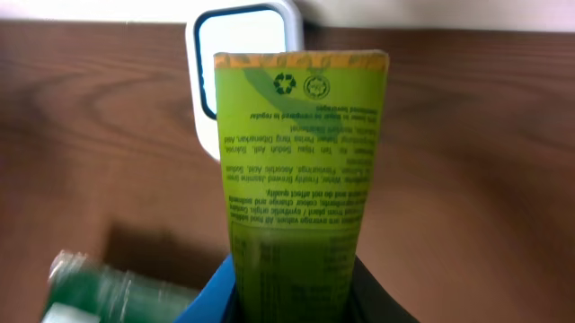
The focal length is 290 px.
Give me the range from the camera to the spot at column 358, row 111.
Options: 2 centimetres | 6 centimetres | 3 centimetres | 1 centimetre
Answer: 6 centimetres
How far does the camera sit from the spot at column 332, row 30?
Options: 30 centimetres | 18 centimetres
Answer: 30 centimetres
how far the spot at column 332, row 30 from the spot at column 358, row 111
Options: 28 centimetres | 14 centimetres | 3 centimetres | 7 centimetres
Answer: 28 centimetres
Along the viewing direction, how far away is the spot at column 66, row 119?
Options: 59 centimetres | 193 centimetres | 32 centimetres | 107 centimetres
Answer: 32 centimetres
Report the depth value at the spot at column 345, row 297.
Options: 12 centimetres | 6 centimetres | 3 centimetres
Answer: 6 centimetres
For this image, determine the depth of the spot at column 154, row 276.
Options: 15 centimetres | 28 centimetres
Answer: 28 centimetres
Which is the far one, the spot at column 54, row 103 or the spot at column 469, row 263?
Options: the spot at column 469, row 263 | the spot at column 54, row 103
Answer: the spot at column 54, row 103
